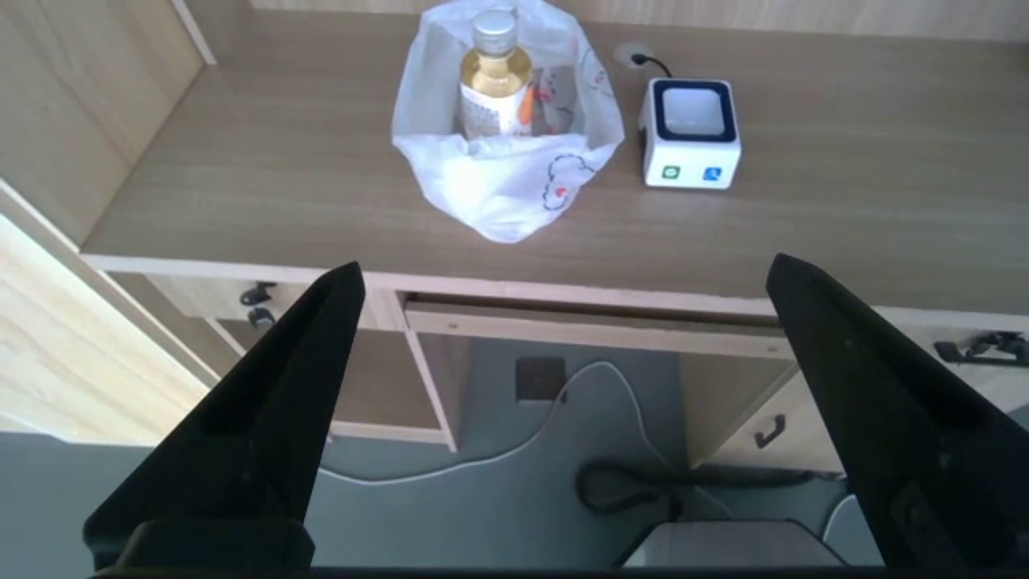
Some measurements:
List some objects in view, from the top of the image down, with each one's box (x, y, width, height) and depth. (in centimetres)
white plastic bag: [392, 0, 232, 243]; 51.2 cm
bottle with silver cap: [460, 10, 74, 128]; 49.8 cm
white cube device: [638, 79, 103, 111]; 57.3 cm
black cable: [574, 460, 241, 61]; 111.4 cm

